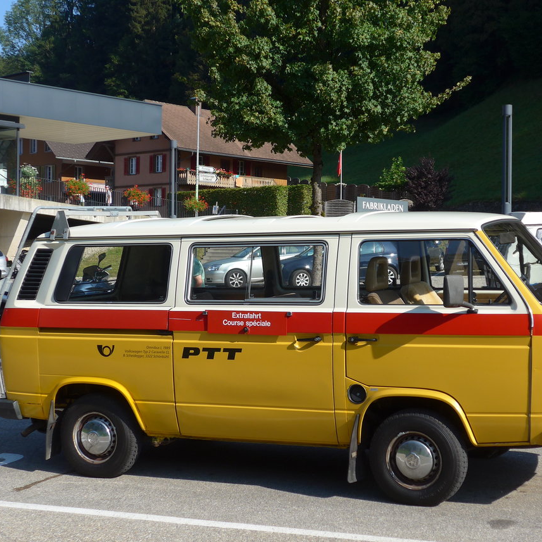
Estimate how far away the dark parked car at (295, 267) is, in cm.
649.2
